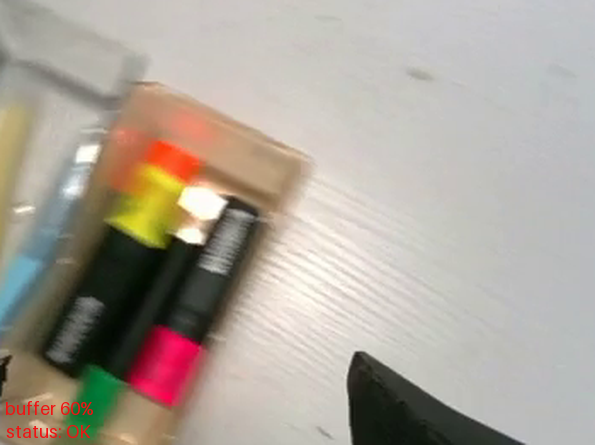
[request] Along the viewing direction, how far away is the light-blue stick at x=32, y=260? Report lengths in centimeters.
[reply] 30.7
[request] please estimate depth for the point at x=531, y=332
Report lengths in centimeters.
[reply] 34.8
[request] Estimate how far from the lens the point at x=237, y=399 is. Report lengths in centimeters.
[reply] 32.3
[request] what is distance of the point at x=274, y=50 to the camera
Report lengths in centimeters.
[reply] 35.8
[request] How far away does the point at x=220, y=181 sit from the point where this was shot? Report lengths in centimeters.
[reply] 33.3
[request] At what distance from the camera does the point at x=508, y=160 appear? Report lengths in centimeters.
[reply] 36.2
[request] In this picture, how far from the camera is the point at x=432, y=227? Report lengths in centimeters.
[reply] 35.1
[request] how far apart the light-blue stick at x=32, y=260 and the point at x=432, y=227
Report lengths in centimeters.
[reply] 20.0
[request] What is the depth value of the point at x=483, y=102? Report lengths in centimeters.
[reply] 36.6
